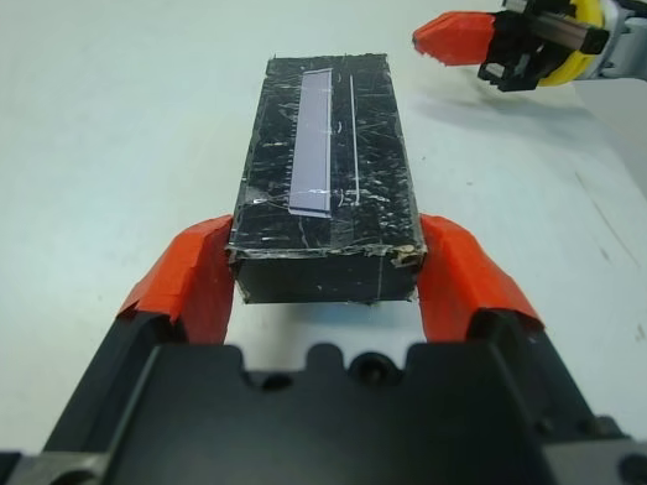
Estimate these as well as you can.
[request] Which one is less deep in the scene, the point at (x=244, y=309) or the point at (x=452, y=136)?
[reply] the point at (x=244, y=309)
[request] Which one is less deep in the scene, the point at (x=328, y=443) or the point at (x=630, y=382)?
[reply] the point at (x=328, y=443)
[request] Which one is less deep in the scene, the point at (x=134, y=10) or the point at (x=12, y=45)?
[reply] the point at (x=12, y=45)
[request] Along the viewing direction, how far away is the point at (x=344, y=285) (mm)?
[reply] 112mm
